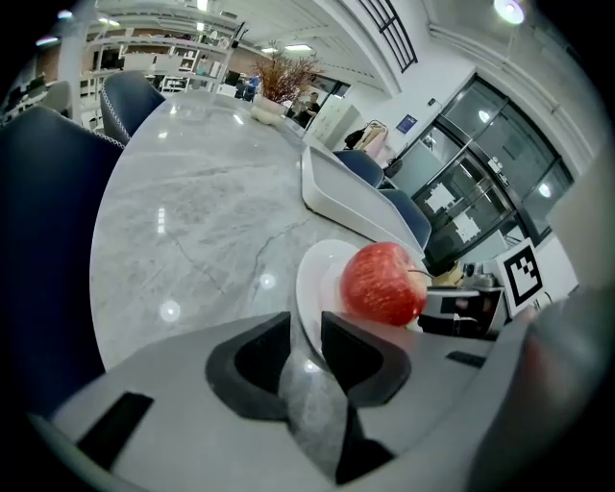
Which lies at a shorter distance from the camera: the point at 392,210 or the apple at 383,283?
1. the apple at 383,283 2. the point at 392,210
1
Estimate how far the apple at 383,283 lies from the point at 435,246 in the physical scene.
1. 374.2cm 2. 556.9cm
1
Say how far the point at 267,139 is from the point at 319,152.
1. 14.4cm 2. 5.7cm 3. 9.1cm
1
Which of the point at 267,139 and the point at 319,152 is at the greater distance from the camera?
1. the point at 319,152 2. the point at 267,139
1
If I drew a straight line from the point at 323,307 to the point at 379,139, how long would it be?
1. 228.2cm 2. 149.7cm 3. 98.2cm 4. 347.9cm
4
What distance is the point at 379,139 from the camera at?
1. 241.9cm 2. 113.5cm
1
